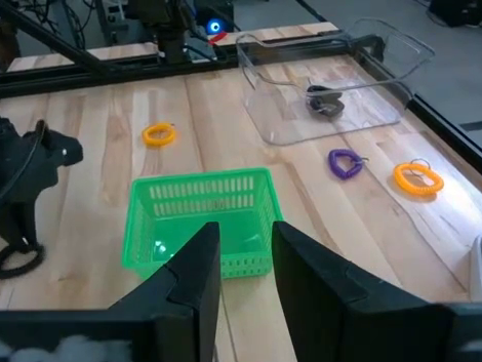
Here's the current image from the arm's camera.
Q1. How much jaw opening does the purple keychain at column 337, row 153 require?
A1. 45 millimetres

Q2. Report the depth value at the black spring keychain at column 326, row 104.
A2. 454 millimetres

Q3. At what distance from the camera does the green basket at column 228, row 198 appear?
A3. 390 millimetres

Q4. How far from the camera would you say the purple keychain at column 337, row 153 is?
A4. 466 millimetres

